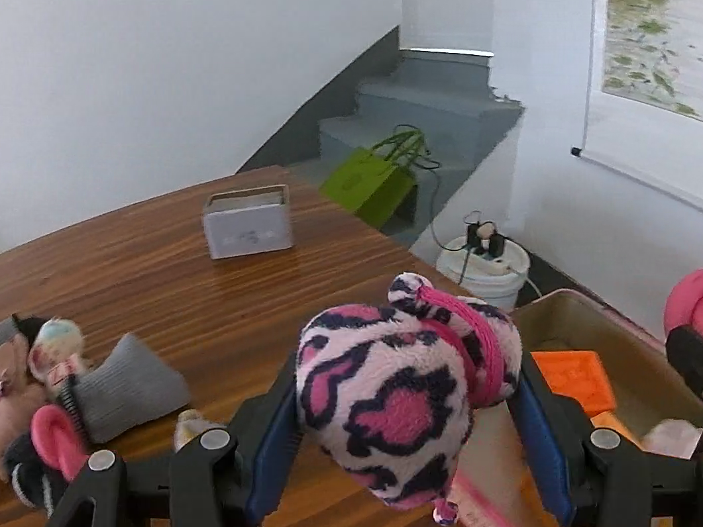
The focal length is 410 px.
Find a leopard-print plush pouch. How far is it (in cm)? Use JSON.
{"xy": [396, 383], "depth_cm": 8.6}
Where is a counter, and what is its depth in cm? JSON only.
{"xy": [246, 291], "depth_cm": 41.5}
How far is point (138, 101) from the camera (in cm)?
139.4
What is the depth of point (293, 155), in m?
1.943
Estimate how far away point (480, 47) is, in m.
1.533
